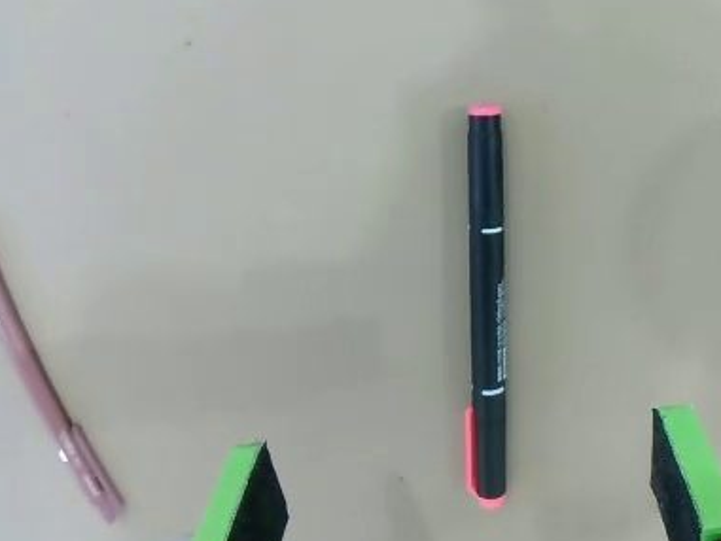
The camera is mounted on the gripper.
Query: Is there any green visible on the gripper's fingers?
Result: Yes, green is visible on both of the gripper's fingers.
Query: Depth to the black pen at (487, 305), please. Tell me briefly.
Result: The estimated depth of the black pen at (487, 305) from the camera is 0.198 m.
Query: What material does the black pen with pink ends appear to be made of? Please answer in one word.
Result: Plastic
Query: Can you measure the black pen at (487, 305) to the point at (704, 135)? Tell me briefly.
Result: The black pen at (487, 305) and the point at (704, 135) are 0.081 m apart.
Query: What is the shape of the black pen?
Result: The black pen is a long, slender cylinder.
